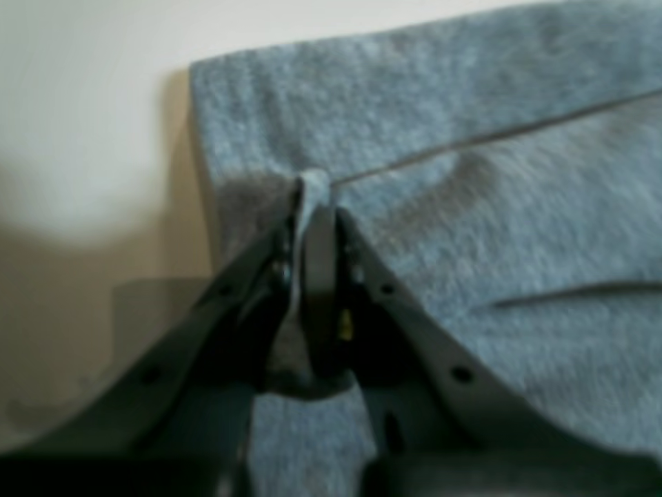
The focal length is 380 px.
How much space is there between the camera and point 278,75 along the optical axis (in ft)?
0.435

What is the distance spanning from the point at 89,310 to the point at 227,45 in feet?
0.405

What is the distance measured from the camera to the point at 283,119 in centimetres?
13.3

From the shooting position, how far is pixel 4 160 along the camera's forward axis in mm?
149

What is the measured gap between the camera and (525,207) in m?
0.133

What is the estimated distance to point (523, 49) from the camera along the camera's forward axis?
0.458ft

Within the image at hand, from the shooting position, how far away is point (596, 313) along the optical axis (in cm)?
14.6

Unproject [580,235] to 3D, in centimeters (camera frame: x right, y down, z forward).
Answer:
(8.8, -0.5, 13.6)

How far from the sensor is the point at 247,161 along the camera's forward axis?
133mm

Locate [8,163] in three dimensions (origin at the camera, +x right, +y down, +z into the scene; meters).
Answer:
(-0.135, -0.036, 0.149)

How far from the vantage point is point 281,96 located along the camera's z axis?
0.434 ft

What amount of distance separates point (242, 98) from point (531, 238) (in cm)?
11.3

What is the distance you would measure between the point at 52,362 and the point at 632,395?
0.787 ft

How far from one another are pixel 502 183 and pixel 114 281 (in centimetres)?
15.7

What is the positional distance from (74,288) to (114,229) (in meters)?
0.032

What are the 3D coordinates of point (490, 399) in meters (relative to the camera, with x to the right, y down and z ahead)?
(0.025, 0.023, 0.059)

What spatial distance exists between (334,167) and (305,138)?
0.047 ft

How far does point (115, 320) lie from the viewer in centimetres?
15.6
